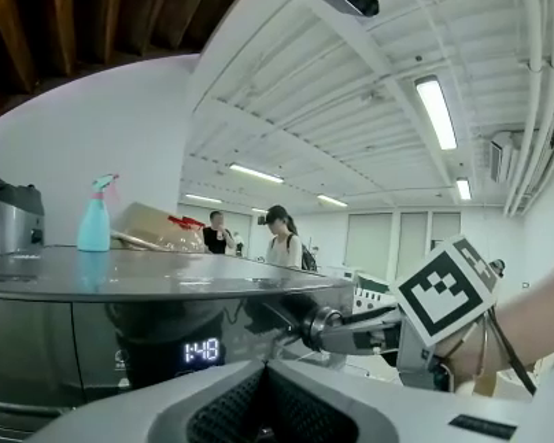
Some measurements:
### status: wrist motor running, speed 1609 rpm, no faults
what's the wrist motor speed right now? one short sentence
The wrist motor speed is 1609 rpm.

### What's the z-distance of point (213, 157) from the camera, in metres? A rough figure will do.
About 4.2 m from the camera.

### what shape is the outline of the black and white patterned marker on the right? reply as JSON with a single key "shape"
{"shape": "square"}

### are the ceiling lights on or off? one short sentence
The ceiling lights are on.

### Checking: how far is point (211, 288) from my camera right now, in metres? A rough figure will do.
Depth: 0.2 m.

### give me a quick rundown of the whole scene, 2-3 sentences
A dark, glossy appliance with a lit digital display fills the lower left, with a spray bottle and a few other items on top of it. Two people are in the background of a bright white room with exposed ceiling beams and pipes. On the right there is a black and white patterned marker on some hardware, with part of someone's arm next to it.

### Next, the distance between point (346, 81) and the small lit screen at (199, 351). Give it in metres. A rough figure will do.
That's roughly 2.6 m.

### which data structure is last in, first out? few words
A stack

